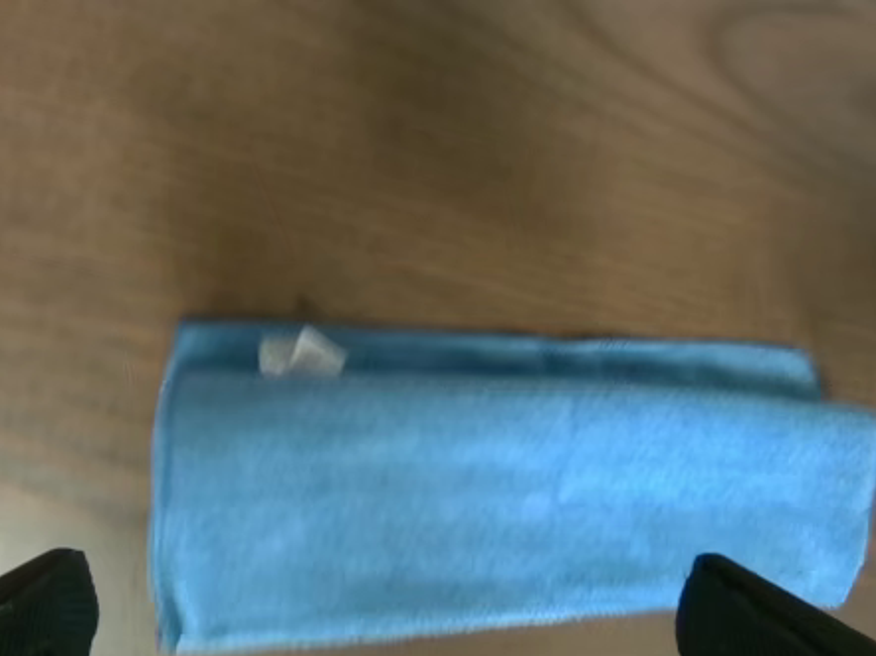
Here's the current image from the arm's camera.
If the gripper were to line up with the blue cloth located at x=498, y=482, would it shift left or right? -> Right, I think.
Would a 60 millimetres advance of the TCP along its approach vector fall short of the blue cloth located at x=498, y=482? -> yes
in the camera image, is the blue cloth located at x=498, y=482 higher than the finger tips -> Yes.
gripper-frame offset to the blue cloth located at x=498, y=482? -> You'd move 43 millimetres to the right, 72 millimetres down and 121 millimetres forward.
